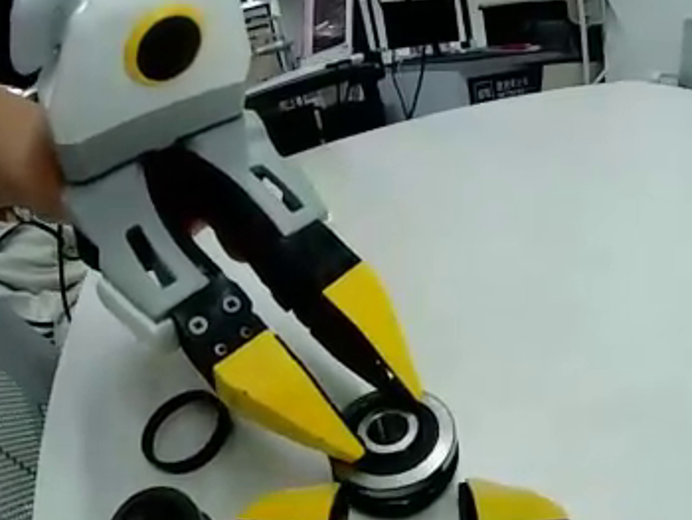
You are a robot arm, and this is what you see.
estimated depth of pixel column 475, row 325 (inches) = 7
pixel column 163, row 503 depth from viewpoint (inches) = 4
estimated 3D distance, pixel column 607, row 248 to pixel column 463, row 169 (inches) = 7
